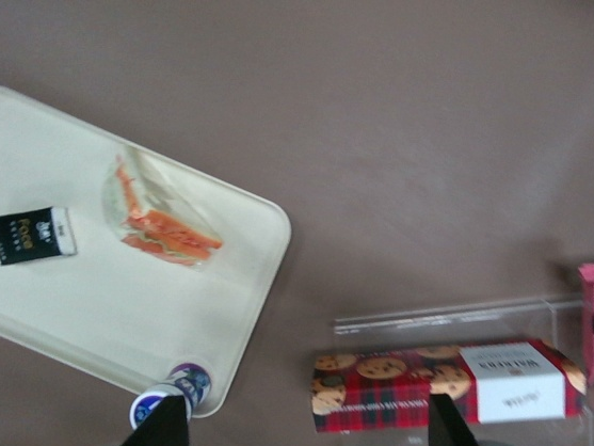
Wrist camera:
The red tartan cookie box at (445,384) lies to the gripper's right.
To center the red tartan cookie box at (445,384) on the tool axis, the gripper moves 0.10m right and 0.08m down.
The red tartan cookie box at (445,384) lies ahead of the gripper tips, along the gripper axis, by 0.19m.
